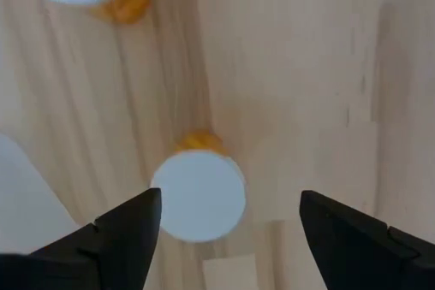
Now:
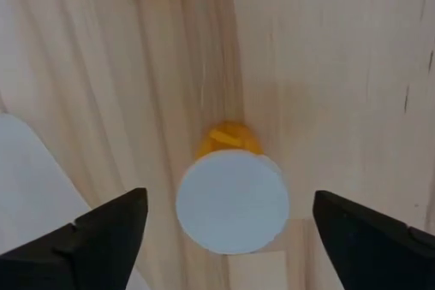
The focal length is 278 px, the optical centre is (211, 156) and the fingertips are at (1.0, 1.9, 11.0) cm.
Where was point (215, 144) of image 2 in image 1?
[186, 148]
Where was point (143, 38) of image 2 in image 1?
[122, 61]
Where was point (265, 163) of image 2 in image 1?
[230, 164]
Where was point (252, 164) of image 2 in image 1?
[218, 166]
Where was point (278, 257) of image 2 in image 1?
[248, 261]
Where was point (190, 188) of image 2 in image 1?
[164, 187]
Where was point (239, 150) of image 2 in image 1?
[206, 151]
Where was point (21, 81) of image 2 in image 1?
[10, 102]
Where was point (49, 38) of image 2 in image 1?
[37, 64]
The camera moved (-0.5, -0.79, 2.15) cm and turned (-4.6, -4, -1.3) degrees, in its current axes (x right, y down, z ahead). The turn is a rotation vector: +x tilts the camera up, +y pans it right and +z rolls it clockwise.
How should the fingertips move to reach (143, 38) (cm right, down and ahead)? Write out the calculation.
Match in image 1: (122, 61)
Lens distortion: small
Without the rotation = (122, 61) rotated by (4.6, 4, 1.3) degrees = (143, 36)
Shift in y = 36 - 38 = -2 px, too small to triangulate
Estimated depth ~ 14.8 cm
Right of the camera = (x - centre x) * depth / focal length = (143 - 211) * 14.8 / 278 = -3.6 cm
Down from the camera = (y - centre y) * depth / focal length = (38 - 156) * 14.8 / 278 = -6.3 cm
Offset = (right, down, depth) - fingertips = (-3.6, -6.3, 14.8) - (1.0, 1.9, 11.0) = (-4.6, -8.2, 3.8) cm
Would closing now pinch that exact spot? no
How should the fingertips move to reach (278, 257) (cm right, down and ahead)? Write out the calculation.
Match in image 1: (248, 261)
Lens distortion: small
Without the rotation = (248, 261) rotated by (4.6, 4, 1.3) degrees = (265, 238)
Shift in y = 238 - 257 = -19 px
Pixels from centre = 238 - 156 = 82 px
Depth = (focal length * move down - pixels from centre * move ahead) / shift = (278 * (-0.79) - 82 * 2.15) / (-19) = (-219.62 - 176.3) / (-19) = -395.92 / (-19) = 20.8 cm
Right of the camera = (x - centre x) * depth / focal length = (278 - 211) * 20.8 / 278 = 5.0 cm
Down from the camera = (y - centre y) * depth / focal length = (257 - 156) * 20.8 / 278 = 7.6 cm
Offset = (right, down, depth) - fingertips = (5.0, 7.6, 20.8) - (1.0, 1.9, 11.0) = (4.0, 5.7, 9.8) cm
Would closing now pinch that exact spot? no
